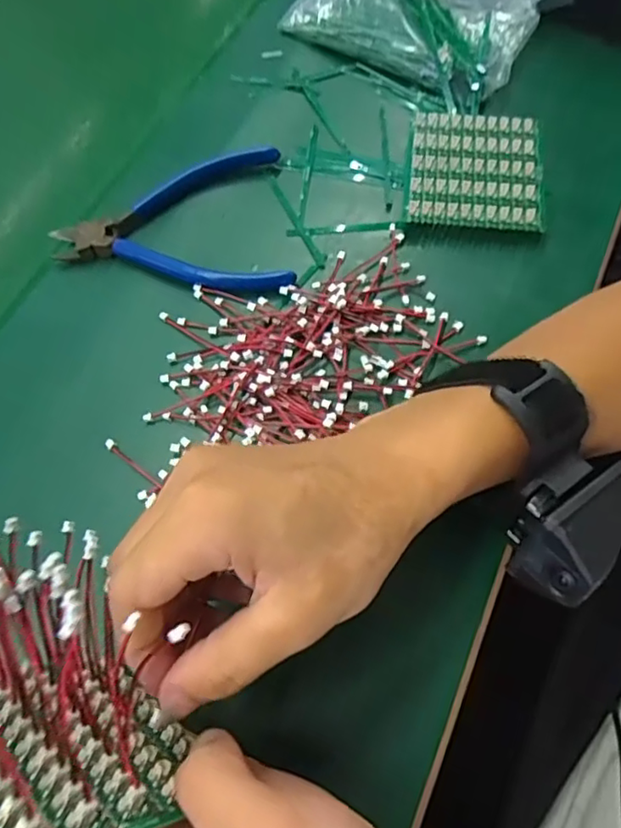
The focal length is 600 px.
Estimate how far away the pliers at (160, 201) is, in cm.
35.9
